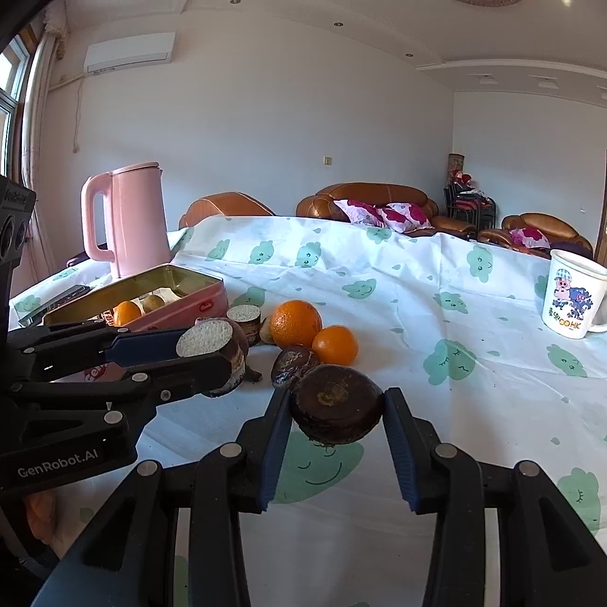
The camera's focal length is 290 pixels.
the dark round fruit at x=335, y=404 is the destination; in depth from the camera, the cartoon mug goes closer
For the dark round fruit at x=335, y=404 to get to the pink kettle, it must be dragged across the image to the left.
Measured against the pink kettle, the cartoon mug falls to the right in the image.
